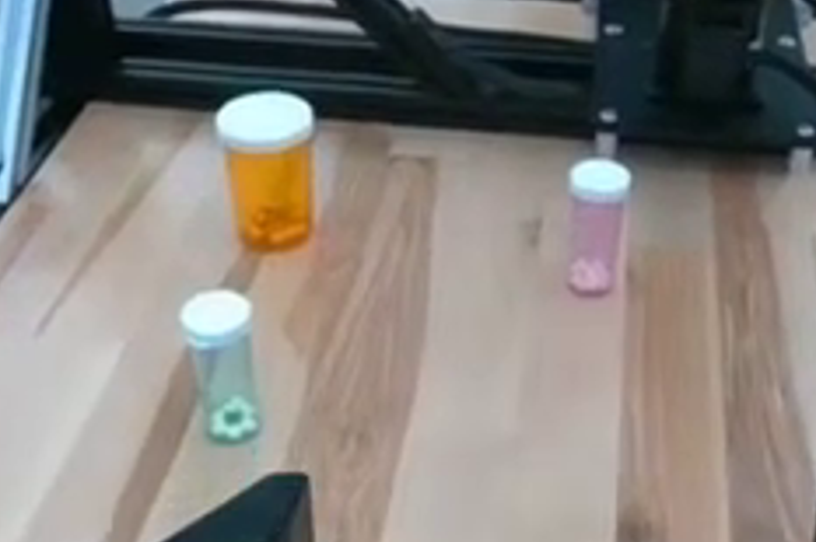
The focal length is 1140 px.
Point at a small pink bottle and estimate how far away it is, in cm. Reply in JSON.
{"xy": [600, 176], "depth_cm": 51.0}
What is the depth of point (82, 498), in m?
0.441
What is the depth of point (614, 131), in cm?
62.0
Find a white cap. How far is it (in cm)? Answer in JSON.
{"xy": [264, 124], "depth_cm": 53.5}
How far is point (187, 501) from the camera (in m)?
0.440
